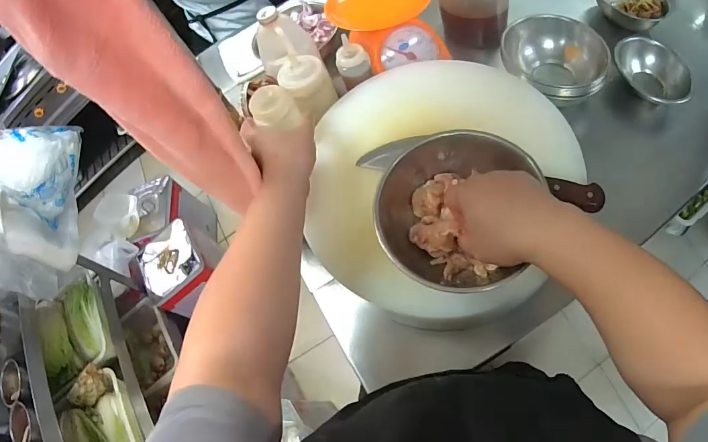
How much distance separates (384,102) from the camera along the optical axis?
53.6 cm

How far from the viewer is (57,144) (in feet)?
2.236

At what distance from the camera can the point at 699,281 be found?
1064mm

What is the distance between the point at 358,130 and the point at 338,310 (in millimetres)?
248

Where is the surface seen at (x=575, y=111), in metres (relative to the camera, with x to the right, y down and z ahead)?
(0.377, -0.194, 0.618)

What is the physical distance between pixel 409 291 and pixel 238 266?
0.185m

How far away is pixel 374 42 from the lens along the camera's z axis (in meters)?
0.622

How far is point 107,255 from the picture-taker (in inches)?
50.86

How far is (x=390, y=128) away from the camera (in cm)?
52.1

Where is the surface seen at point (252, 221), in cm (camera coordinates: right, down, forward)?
(-9.8, 0.0, 39.1)

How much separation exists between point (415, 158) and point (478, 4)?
0.344 m

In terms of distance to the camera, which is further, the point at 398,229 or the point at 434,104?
the point at 434,104

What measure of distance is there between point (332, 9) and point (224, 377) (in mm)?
549

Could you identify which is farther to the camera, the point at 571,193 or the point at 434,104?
the point at 434,104

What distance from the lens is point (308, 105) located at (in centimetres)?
52.6

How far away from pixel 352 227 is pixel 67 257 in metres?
0.760

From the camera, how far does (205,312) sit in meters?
0.333

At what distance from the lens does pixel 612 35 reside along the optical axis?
0.690 metres

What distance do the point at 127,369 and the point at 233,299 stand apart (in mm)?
838

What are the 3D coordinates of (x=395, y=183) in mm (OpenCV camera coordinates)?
(43, -40, 434)
